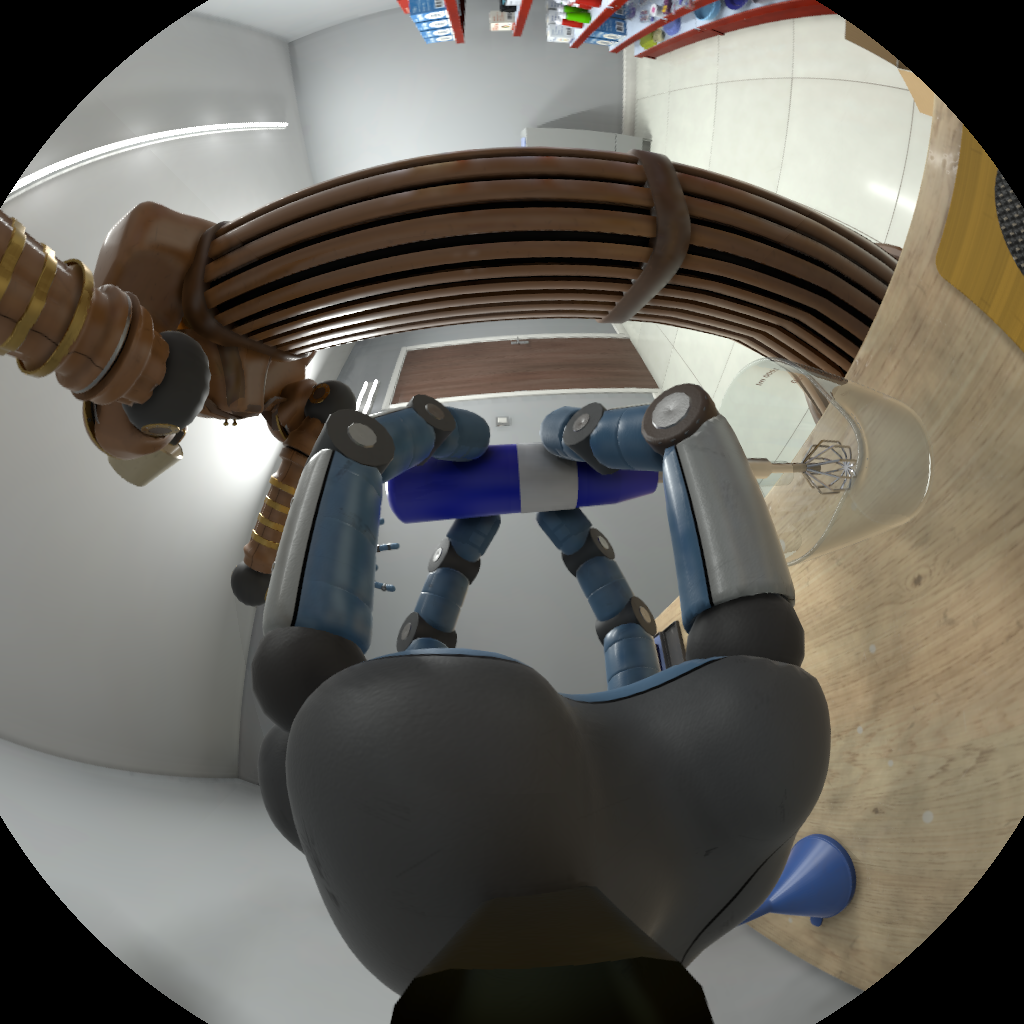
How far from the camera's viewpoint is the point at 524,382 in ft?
8.129

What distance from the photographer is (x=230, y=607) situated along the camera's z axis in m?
1.354

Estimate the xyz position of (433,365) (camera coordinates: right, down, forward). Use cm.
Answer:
(-63.2, -117.9, 267.8)

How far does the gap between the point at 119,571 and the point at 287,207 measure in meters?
1.351

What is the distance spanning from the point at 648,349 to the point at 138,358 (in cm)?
296.8

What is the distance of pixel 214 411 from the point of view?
17.42 inches

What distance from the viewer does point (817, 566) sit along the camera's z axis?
0.840 ft

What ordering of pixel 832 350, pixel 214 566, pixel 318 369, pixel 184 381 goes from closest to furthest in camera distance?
pixel 184 381 → pixel 832 350 → pixel 214 566 → pixel 318 369

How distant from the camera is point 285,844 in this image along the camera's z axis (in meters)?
0.529

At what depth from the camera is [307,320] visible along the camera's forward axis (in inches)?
17.23

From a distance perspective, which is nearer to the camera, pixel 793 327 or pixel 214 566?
pixel 793 327

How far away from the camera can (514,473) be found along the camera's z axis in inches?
5.96

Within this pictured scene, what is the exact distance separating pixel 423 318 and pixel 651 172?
42.3 centimetres

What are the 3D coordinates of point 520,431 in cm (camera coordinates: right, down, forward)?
(5.3, -49.8, 218.2)

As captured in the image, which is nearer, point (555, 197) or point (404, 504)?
point (404, 504)

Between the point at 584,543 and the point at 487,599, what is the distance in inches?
58.02

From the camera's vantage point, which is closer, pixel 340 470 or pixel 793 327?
pixel 340 470

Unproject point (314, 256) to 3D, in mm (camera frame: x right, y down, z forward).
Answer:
(-242, -313, 314)

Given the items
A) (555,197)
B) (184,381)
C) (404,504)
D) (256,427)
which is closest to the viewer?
(404,504)

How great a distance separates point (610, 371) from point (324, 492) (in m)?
2.809

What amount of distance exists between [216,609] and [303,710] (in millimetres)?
1887

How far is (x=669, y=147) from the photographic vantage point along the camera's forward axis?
4.175 feet

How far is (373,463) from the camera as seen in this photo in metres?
0.086
